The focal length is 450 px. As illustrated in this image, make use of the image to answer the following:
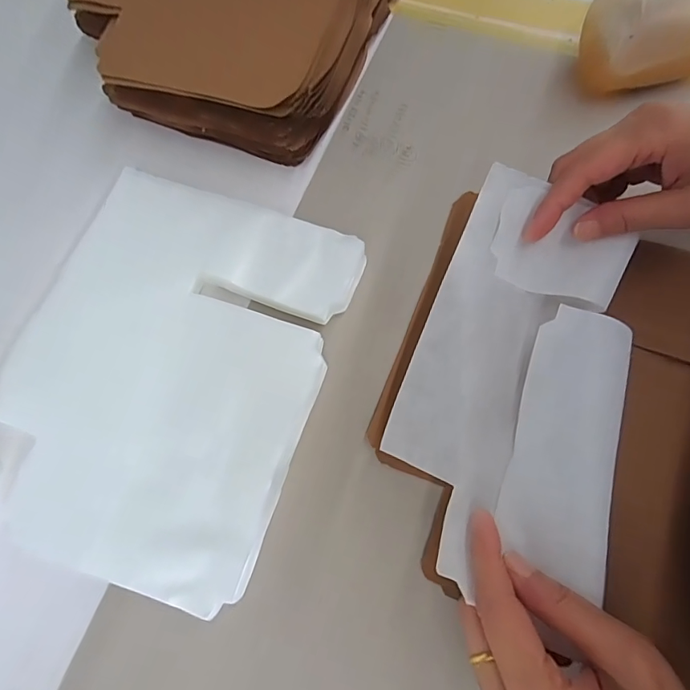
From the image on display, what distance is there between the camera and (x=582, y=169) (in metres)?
0.236

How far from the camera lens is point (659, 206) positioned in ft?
0.768

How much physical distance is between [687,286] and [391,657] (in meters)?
0.284

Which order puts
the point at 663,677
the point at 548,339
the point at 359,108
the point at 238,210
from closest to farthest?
the point at 663,677, the point at 548,339, the point at 238,210, the point at 359,108

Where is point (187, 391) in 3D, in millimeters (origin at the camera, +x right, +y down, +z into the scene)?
(-93, 27, 272)

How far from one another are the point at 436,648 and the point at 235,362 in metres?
0.196

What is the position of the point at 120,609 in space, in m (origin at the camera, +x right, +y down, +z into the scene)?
(-0.115, 0.136, 0.241)

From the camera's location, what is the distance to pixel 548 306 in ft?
0.824

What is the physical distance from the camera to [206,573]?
23.9 centimetres

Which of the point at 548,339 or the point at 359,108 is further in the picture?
the point at 359,108

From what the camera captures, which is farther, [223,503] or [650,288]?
[650,288]

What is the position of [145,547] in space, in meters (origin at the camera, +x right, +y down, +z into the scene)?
(-0.104, 0.106, 0.244)

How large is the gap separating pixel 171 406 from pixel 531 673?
21.6cm

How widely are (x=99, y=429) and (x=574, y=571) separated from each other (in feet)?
0.847

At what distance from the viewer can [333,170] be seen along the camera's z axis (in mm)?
333

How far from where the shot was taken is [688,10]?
0.295m

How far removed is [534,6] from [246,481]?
0.431 metres

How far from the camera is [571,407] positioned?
23.2 cm

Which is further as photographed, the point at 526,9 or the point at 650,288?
the point at 526,9

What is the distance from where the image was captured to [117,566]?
24.4cm

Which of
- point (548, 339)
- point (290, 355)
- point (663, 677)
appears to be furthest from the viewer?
point (290, 355)

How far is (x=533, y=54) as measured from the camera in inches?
13.82

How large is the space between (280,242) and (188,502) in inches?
6.48
